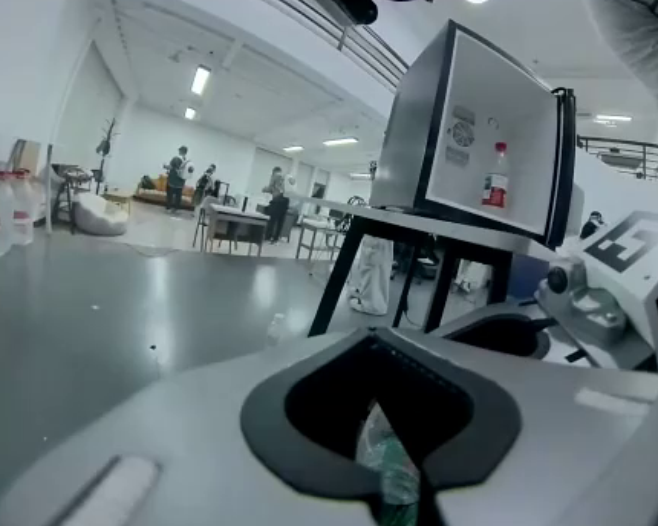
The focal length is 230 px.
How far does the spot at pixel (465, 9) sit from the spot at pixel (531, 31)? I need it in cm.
Approx. 168.4 centimeters.
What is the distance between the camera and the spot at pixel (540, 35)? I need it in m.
Approx. 2.172 meters.
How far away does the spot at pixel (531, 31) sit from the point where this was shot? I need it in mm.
Approx. 2199 millimeters.
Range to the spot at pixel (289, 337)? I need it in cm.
Approx. 136.5 centimeters.
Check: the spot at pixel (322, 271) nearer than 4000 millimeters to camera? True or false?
True.
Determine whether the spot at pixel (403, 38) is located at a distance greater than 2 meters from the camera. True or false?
True.
